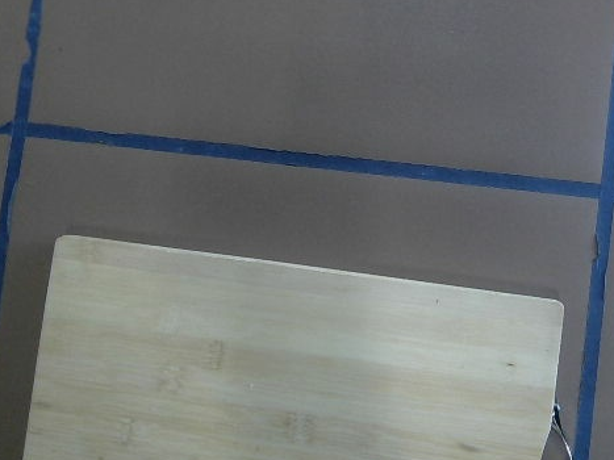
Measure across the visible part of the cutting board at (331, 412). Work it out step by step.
Physical size ≈ 33.2 cm
Edge pixels: (36, 375), (545, 440)
Size in the image = √((545 − 36)² + (440 − 375)²) = 513 px
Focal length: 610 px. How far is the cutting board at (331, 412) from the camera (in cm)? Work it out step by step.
Distance = focal length × physical size / size in the image = 610 × 33.2 / 513 = 39.5 cm
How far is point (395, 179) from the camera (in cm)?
41.2
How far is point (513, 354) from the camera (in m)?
0.391
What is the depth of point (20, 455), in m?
0.407
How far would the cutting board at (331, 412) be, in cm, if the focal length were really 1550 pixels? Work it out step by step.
Distance = focal length × physical size / size in the image = 1550 × 33.2 / 513 = 100.3 cm
